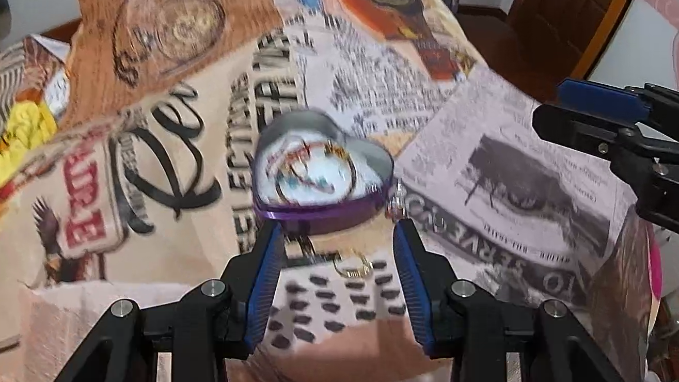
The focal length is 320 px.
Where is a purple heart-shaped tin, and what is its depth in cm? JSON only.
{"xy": [321, 171], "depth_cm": 22.1}
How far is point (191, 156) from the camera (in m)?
0.262
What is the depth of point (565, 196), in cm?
23.7
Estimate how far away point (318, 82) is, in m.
0.317
